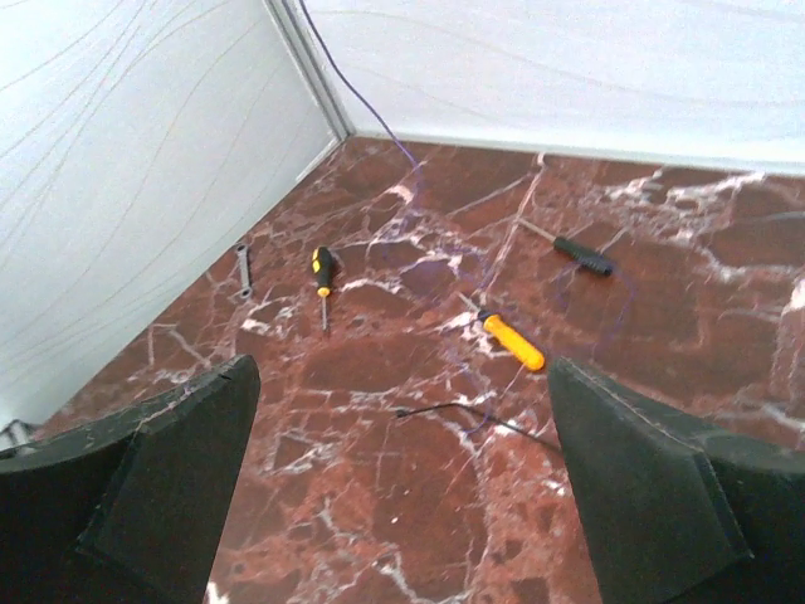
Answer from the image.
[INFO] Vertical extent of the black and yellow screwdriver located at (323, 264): 2.4 cm
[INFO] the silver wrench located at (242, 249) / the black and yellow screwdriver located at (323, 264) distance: 21.2 cm
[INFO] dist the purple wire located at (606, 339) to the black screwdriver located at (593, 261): 9.1 cm
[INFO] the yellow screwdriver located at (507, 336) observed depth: 47.6 cm
